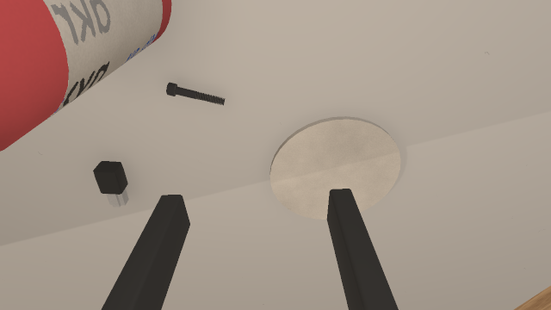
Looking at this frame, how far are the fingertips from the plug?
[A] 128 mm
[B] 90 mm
[A]
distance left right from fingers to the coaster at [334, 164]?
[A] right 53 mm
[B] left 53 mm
[A]
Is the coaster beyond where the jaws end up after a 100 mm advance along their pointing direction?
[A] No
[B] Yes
[A]
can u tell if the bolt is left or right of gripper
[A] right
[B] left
[B]
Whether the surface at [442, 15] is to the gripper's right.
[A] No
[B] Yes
[B]
